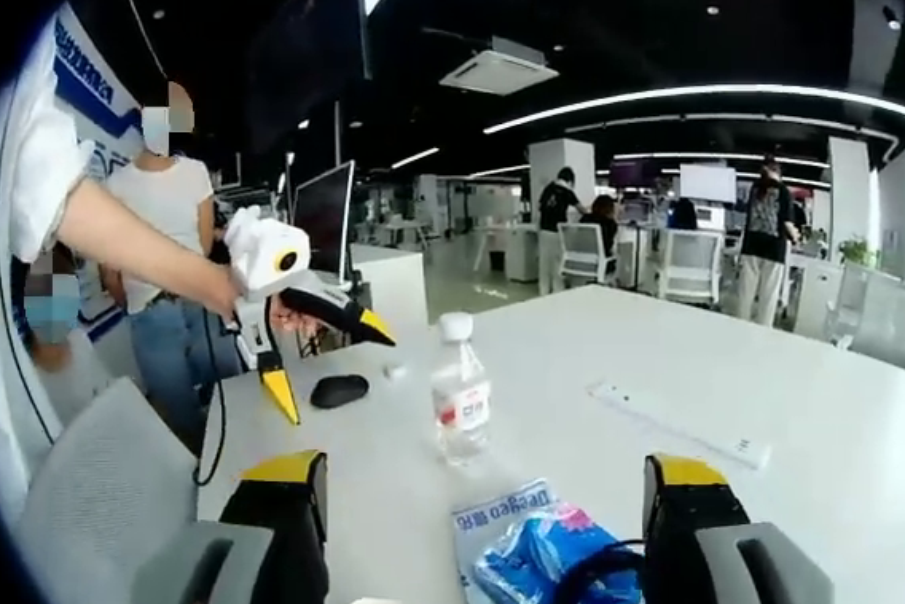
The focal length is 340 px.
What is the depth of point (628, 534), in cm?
23.5
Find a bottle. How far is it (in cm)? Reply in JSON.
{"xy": [459, 383], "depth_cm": 31.2}
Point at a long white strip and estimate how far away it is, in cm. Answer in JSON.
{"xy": [708, 88], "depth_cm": 245.5}
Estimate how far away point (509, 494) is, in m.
0.28
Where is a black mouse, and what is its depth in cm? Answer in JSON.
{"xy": [335, 391], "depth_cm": 47.9}
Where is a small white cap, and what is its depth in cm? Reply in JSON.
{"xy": [456, 325], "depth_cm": 30.8}
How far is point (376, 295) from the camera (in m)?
2.06
